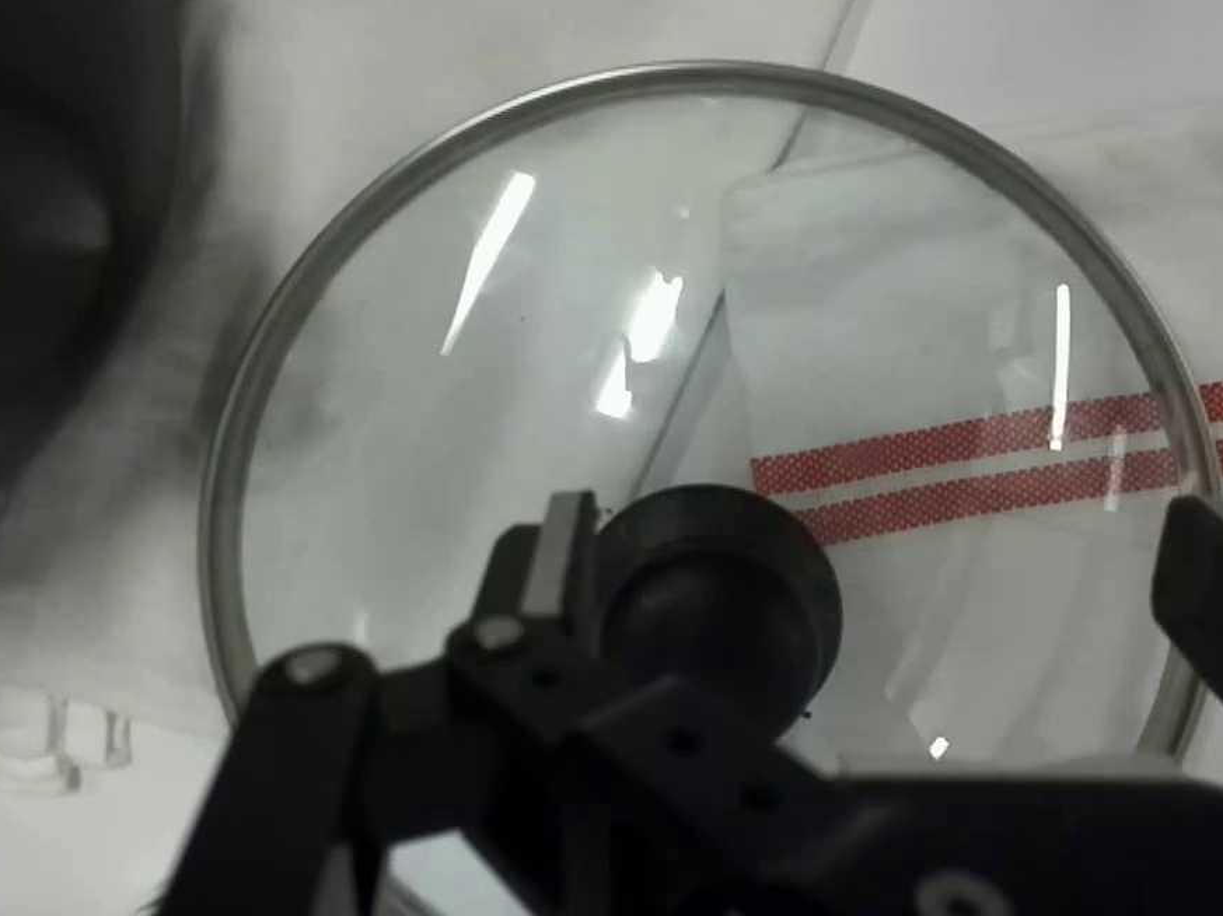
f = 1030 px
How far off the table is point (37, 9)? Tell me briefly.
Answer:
Its height is 7.1 cm.
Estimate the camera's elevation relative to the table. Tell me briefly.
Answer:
It's 25.4 cm up.
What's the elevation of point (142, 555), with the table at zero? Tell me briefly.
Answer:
It's 0.0 cm up.
